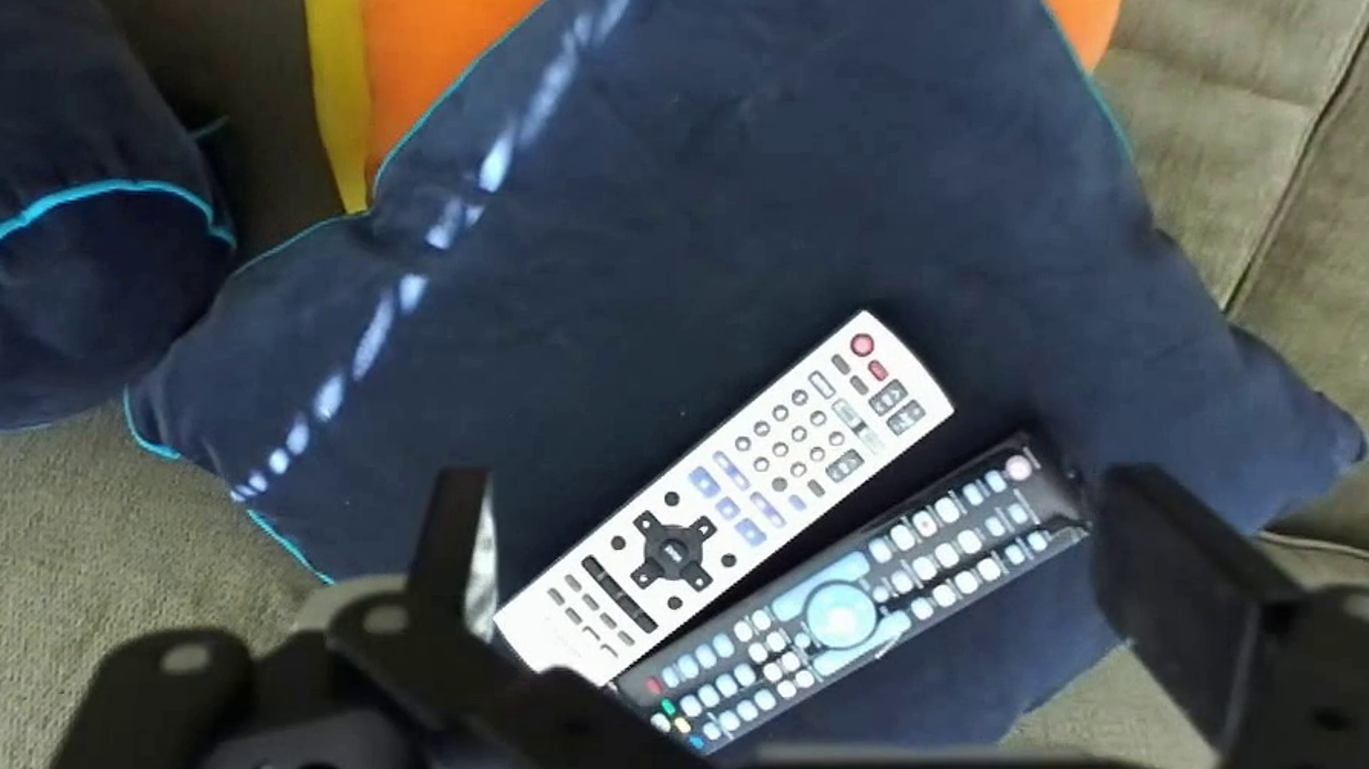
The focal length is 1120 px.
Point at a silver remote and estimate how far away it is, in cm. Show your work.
Position in the image: (855, 402)
Edges: (680, 460), (761, 562)
Span in the image = sqrt((761 - 680)^2 + (562 - 460)^2) = 130 px
True span ≈ 5.0 cm
Distance = focal length * true span / span in the image = 1120 * 5.0 / 130 = 43.1 cm
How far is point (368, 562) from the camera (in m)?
0.475
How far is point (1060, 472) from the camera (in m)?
0.398
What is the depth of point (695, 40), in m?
0.402
